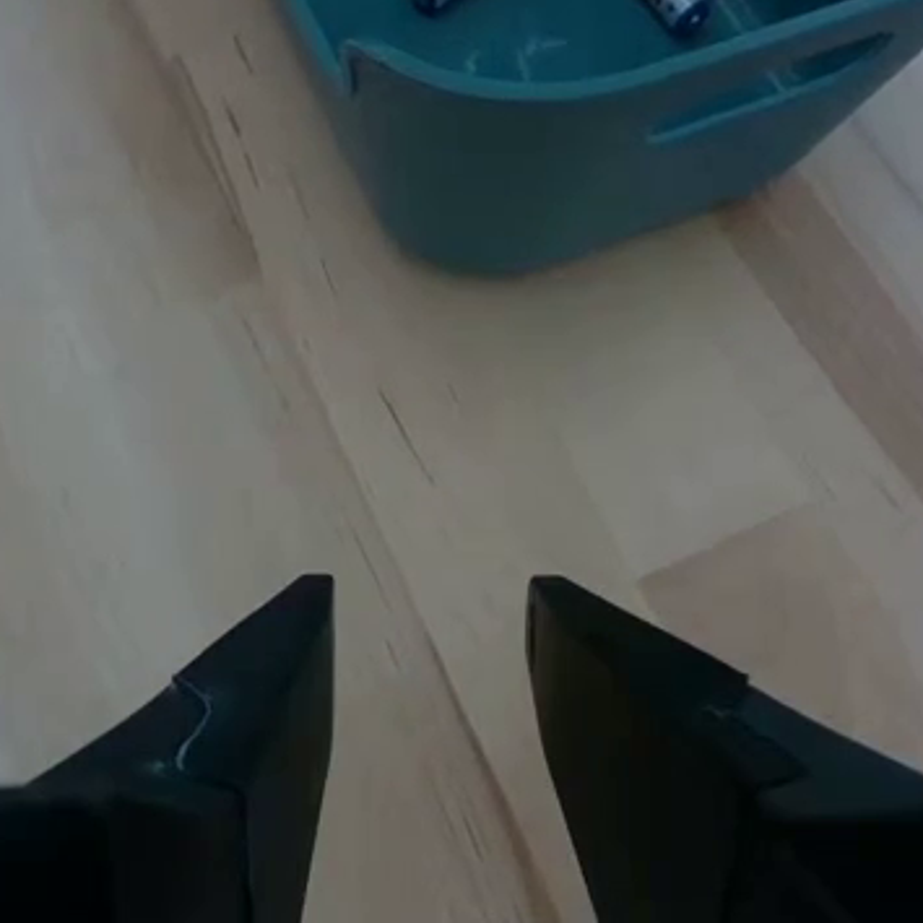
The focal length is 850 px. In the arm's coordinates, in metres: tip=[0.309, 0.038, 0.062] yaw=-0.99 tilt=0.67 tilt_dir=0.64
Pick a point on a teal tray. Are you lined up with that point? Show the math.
Teal tray: at (599, 118)
Going straight down, the gripper lands at: (411, 654)
Offset right in the image ≈ 0.029 m
Offset up in the image ≈ 0.079 m
Image right, in the arm's axes = (cos(yaw), sin(yaw)) = (cos(-0.99), sin(-0.99)) = (0.549, -0.836)
Image up, in the arm's axes = (-sin(yaw), cos(yaw)) = (0.836, 0.549)
Move = offset right * image right + offset up * image up = 0.029 * (0.549, -0.836) + 0.079 * (0.836, 0.549) = (0.082, 0.019) m
New position = tip + move = (0.309, 0.038) + (0.082, 0.019) = (0.391, 0.057) m
Length of the move = sqrt(0.082^2 + 0.019^2) = 0.084 m
Lined up (within 0.02 m)? 0.084 >= 0.02, so no
